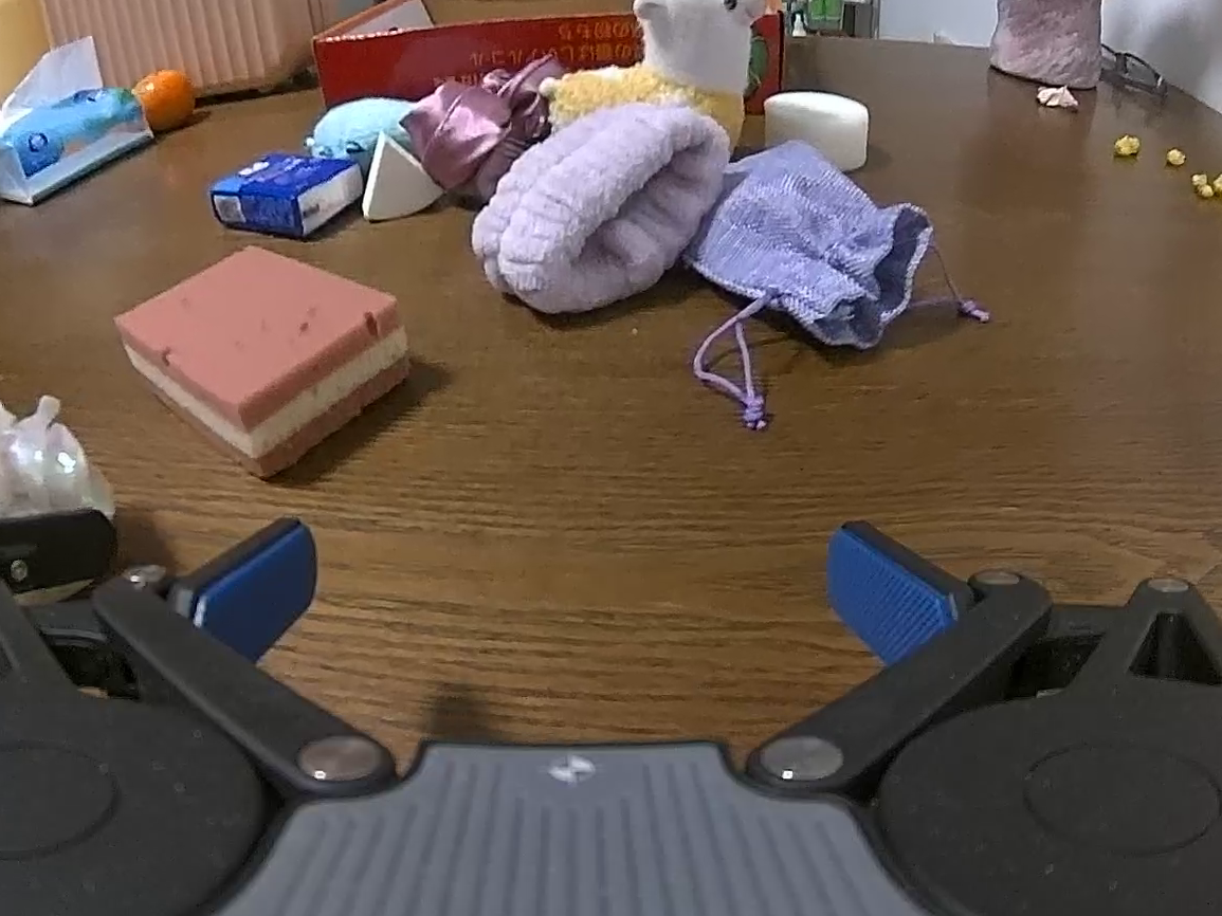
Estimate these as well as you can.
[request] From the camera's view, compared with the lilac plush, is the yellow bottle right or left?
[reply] left
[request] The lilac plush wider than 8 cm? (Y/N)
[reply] Y
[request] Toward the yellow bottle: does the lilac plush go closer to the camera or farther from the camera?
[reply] farther
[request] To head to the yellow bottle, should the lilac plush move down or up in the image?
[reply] up
